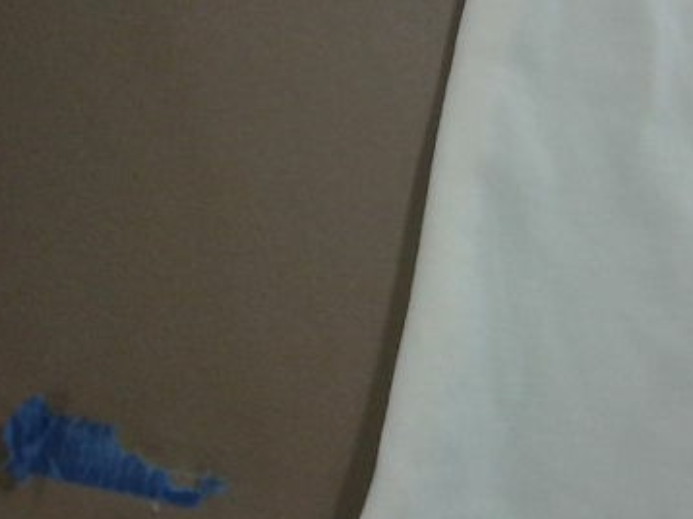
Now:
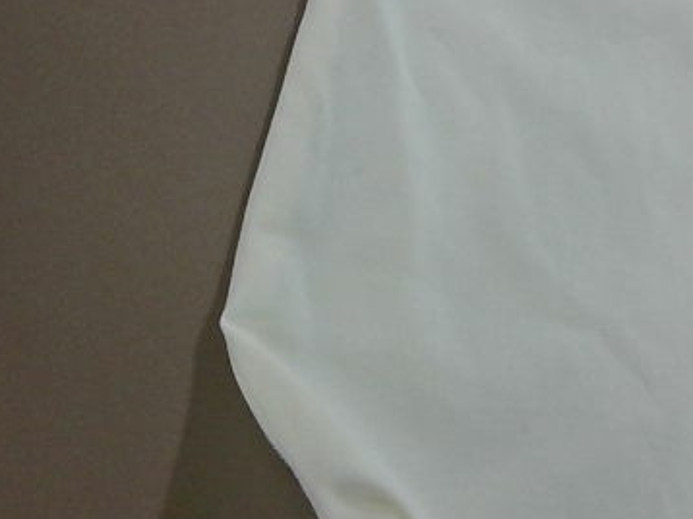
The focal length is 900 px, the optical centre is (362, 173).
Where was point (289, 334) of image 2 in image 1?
[514, 182]
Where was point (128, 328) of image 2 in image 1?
[328, 171]
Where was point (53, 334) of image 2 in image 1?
[243, 176]
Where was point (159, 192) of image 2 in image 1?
[357, 12]
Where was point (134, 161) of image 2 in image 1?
out of view
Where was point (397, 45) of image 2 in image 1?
out of view
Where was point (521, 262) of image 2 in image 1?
out of view
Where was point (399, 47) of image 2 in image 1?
out of view
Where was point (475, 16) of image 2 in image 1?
out of view
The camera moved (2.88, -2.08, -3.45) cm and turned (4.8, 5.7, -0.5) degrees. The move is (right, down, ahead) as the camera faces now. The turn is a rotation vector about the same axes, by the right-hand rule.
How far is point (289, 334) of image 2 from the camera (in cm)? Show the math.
Match in image 1: (514, 182)
Lens distortion: small
With the camera's turn undone = (514, 182) rotated by (-4.8, -5.7, 0.5) degrees = (423, 258)
Shift in x = 423 - 289 = 134 px
Pixels from centre = 423 - 362 = 61 px
Depth = (focal length * move right - pixels from centre * move ahead) / shift = (900 * 2.88 - 61 * (-3.45)) / 134 = (2592 - (-210.45)) / 134 = 2802.45 / 134 = 20.9 cm
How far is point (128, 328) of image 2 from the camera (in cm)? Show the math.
Match in image 1: (328, 171)
Lens distortion: small
With the camera's turn undone = (328, 171) rotated by (-4.8, -5.7, 0.5) degrees = (237, 246)
Shift in x = 237 - 128 = 109 px
Pixels from centre = 237 - 362 = -125 px
Depth = (focal length * move right - pixels from centre * move ahead) / shift = (900 * 2.88 - (-125) * (-3.45)) / 109 = (2592 - 431.25) / 109 = 2160.75 / 109 = 19.8 cm
